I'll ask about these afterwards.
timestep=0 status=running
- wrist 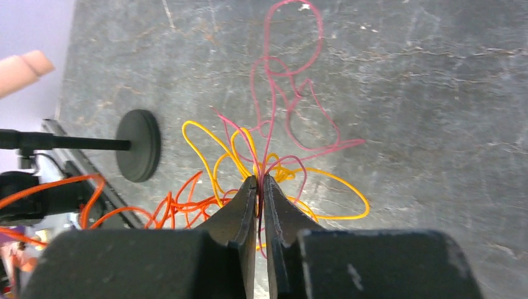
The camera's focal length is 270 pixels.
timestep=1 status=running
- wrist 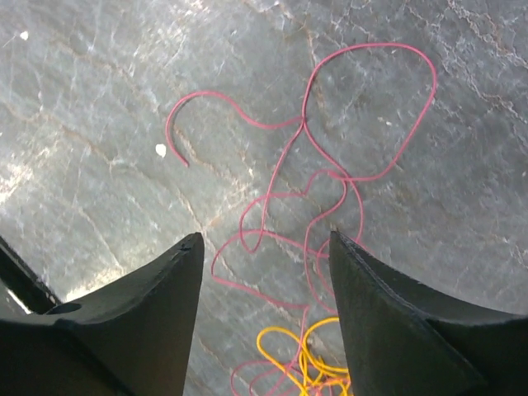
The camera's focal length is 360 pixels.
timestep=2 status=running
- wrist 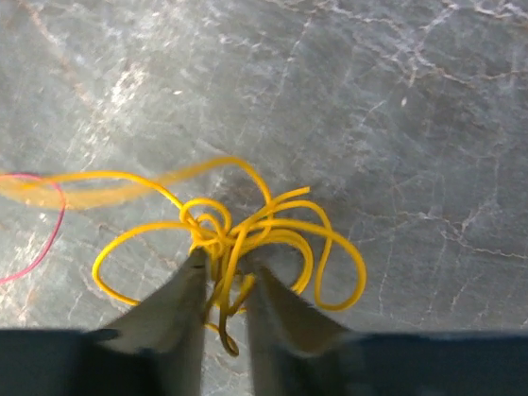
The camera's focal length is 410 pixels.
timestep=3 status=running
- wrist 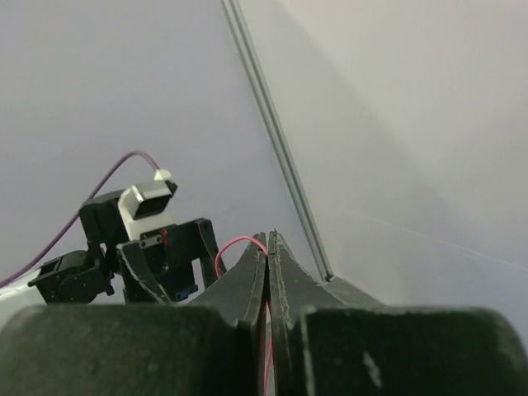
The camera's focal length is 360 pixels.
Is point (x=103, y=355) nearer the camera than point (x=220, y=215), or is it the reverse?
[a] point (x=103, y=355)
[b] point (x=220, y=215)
[a]
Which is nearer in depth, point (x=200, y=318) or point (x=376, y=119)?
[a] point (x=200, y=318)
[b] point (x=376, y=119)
[a]
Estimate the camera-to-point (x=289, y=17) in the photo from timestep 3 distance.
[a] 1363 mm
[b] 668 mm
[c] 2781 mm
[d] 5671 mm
[b]
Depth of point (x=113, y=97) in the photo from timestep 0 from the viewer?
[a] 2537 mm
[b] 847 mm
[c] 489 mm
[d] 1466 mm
[c]
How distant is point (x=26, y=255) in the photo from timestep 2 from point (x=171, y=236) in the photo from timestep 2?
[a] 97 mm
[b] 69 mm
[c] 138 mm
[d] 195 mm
[b]
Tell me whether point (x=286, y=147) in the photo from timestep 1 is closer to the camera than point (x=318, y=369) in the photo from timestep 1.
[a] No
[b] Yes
[b]
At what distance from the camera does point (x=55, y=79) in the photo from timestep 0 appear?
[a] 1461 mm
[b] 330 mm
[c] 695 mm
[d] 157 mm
[c]
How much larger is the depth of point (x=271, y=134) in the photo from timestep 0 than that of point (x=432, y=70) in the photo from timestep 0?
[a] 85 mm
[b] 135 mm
[a]
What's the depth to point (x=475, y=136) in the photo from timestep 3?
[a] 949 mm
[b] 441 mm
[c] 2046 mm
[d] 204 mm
[b]
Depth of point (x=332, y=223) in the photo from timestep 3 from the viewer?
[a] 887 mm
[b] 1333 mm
[a]
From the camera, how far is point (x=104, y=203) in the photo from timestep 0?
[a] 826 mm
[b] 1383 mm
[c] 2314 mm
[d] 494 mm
[d]
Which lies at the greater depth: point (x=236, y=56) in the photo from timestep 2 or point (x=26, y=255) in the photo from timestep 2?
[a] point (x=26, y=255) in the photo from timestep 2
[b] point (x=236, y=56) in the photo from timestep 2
[a]
